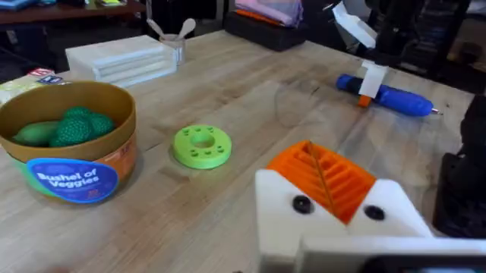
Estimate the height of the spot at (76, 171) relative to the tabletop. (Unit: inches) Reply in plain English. Measured up from the tabletop, the spot at (76, 171) is at 2.7 inches.
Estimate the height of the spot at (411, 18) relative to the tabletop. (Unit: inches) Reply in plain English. Measured up from the tabletop, the spot at (411, 18) is at 7.4 inches.
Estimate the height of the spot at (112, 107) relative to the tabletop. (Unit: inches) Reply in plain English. Relative to the tabletop, the height of the spot at (112, 107) is 2.8 inches.
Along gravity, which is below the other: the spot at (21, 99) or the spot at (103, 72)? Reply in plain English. Of the spot at (21, 99) and the spot at (103, 72), the spot at (103, 72) is lower.
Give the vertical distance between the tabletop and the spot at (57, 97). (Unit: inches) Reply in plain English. Measured up from the tabletop, the spot at (57, 97) is at 3.3 inches.
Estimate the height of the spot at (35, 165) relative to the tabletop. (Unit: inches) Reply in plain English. Relative to the tabletop, the height of the spot at (35, 165) is 3.0 inches.
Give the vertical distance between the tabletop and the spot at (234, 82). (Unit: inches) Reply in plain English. Measured up from the tabletop, the spot at (234, 82) is at 0.0 inches.
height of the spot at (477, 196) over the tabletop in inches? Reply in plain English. The spot at (477, 196) is 1.1 inches above the tabletop.
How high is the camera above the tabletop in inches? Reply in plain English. The lens's height over the tabletop is 11.1 inches.
